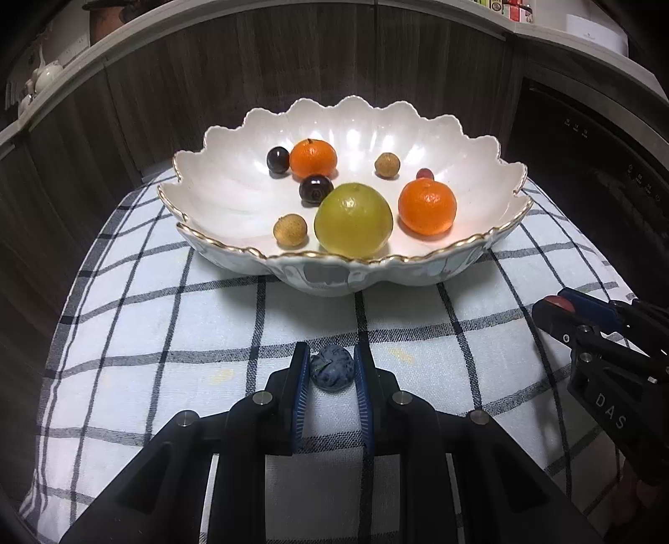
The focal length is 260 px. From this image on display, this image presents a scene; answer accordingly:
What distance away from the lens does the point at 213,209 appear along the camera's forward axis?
0.584 ft

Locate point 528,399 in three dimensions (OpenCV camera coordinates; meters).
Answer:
(0.113, 0.066, 0.105)

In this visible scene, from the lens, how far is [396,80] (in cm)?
42.3

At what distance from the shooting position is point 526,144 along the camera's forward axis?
0.449 m

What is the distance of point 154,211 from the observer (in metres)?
0.232

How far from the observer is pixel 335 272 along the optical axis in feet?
0.304

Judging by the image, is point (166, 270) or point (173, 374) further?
point (166, 270)

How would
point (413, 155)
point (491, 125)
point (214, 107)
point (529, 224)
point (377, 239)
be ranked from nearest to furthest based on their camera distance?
point (377, 239) → point (529, 224) → point (413, 155) → point (214, 107) → point (491, 125)

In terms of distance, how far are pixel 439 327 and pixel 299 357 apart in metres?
0.087

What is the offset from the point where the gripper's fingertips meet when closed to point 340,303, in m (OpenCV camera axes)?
(0.006, -0.023, 0.026)

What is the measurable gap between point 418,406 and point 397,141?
0.920 ft

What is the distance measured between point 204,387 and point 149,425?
0.045 m

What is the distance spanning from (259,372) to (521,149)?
76.6 centimetres

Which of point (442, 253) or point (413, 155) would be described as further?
point (413, 155)

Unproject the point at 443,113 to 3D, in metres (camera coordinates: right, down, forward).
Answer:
(0.280, -0.428, 0.492)

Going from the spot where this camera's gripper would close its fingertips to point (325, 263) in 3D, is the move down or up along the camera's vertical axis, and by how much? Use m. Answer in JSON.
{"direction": "up", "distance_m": 0.042}

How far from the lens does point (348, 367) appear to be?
12.1cm

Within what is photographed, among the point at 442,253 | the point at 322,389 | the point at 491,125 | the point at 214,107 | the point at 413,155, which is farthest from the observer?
the point at 491,125

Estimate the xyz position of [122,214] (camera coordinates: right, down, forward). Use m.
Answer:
(-0.262, -0.089, 0.235)

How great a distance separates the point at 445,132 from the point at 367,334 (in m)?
0.233

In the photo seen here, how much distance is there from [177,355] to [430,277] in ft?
0.488

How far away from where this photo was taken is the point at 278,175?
0.807 ft

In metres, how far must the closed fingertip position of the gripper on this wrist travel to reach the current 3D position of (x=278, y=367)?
0.029

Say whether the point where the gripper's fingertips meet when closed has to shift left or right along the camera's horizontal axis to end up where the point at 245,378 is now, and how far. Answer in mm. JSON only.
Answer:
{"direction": "left", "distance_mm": 46}

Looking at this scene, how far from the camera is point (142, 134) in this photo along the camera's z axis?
15.62 inches

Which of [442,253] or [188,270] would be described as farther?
[188,270]

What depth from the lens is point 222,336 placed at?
14.3 centimetres
